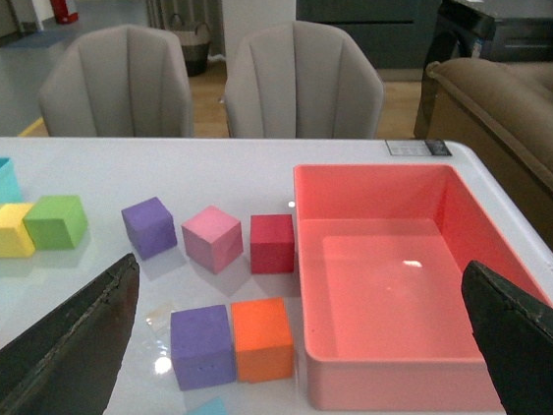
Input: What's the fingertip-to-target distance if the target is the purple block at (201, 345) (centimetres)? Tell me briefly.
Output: roughly 33.7 centimetres
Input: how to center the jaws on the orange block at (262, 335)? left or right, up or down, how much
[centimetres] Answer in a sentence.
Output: Jog 1.5 centimetres to the left and 27.3 centimetres down.
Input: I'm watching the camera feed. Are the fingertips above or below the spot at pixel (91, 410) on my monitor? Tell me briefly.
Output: In the camera image, the fingertips are above the spot at pixel (91, 410).
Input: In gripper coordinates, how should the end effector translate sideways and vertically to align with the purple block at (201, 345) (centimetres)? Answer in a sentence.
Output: The in-plane displacement from the gripper axis to the purple block at (201, 345) amounts to 7.6 centimetres to the left and 27.1 centimetres down.
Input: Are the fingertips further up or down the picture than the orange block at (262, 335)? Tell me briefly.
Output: In the picture, the fingertips appear further up.
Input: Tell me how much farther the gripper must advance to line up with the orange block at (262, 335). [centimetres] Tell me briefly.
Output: About 19.9 centimetres along the axis.
